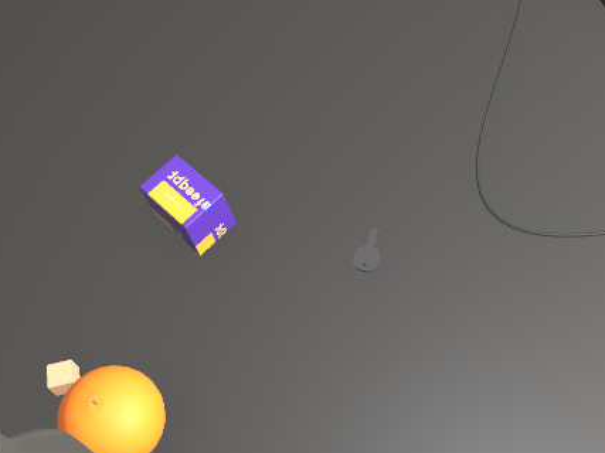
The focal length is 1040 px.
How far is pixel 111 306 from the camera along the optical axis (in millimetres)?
935

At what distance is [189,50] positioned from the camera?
3.454 ft

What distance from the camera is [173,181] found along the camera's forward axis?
36.15 inches

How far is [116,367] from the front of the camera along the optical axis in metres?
0.844

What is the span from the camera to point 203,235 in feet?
3.036

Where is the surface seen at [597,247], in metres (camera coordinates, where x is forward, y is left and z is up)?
(0.888, -0.257, -0.019)

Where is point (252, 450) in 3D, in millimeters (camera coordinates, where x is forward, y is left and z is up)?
(856, 39, -181)

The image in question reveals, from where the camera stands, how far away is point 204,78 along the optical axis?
1034mm

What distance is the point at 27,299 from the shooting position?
951 millimetres

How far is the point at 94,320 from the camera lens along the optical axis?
931mm

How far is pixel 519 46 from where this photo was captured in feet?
3.272
